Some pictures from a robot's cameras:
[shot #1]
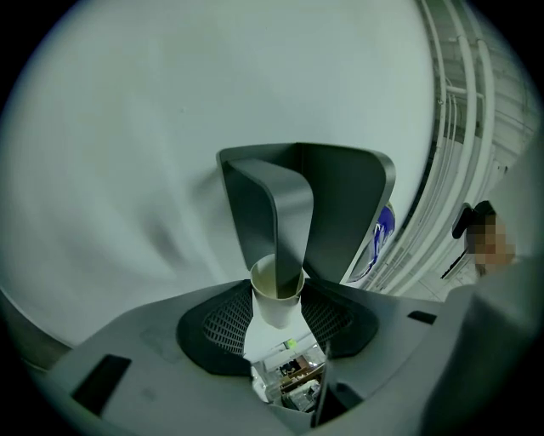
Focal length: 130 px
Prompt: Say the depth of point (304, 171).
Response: Maybe 13.2 cm.

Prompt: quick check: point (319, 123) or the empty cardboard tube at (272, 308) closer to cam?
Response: The empty cardboard tube at (272, 308), I think.

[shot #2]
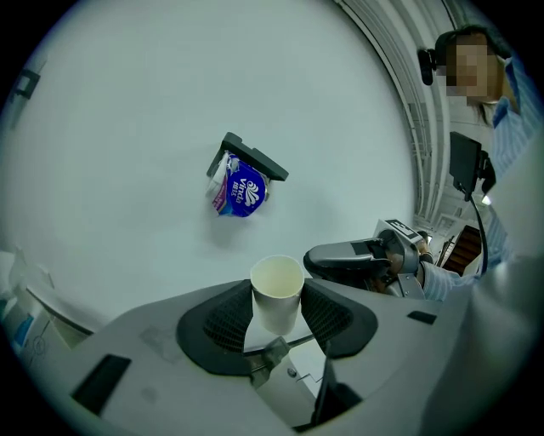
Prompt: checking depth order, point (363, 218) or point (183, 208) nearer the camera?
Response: The nearer one is point (183, 208).

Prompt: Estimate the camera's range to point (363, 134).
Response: It's 53.4 cm away.

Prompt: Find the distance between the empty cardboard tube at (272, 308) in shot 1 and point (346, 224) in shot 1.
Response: Looks like 8.6 cm.

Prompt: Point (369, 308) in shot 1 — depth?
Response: Close to 4.3 cm.

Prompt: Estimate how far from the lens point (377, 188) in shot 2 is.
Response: Approximately 74.0 cm.

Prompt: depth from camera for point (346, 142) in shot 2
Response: Estimated at 48.8 cm.

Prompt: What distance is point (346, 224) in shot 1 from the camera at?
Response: Depth: 9.3 cm.

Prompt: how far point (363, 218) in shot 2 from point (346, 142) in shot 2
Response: That's roughly 49.4 cm.

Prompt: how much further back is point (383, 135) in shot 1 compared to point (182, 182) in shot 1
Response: About 8.1 cm.

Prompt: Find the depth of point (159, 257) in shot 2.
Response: About 29.3 cm from the camera.

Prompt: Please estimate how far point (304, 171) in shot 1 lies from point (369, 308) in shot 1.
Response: Somewhere around 12.8 cm.

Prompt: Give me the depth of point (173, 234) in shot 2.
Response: I'd say 29.7 cm.

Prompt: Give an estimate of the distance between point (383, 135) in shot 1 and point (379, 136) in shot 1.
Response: Around 1.6 cm.

